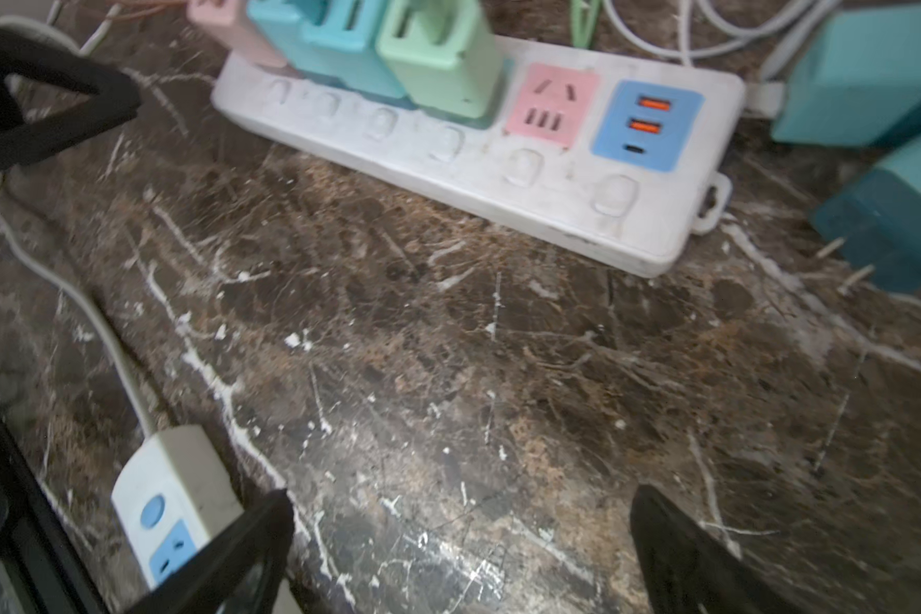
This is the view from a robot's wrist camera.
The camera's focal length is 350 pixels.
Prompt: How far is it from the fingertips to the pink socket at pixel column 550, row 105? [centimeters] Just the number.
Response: 15.9

